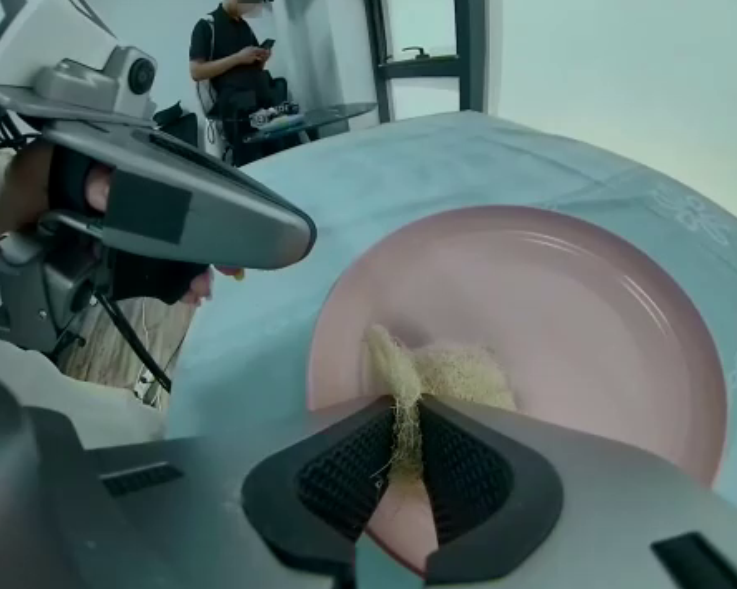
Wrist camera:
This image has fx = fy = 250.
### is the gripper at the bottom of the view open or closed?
mostly closed, pinching something

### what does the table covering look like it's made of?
fabric

### Along the viewing direction, how far away is the plate at <591, 309>?
14.0 centimeters

### Which sits closer to the camera, point <392, 213> or point <414, 332>, in this frame?
point <414, 332>

### Pick the farther one: point <364, 417> or point <394, 327>.
point <394, 327>

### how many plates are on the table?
one

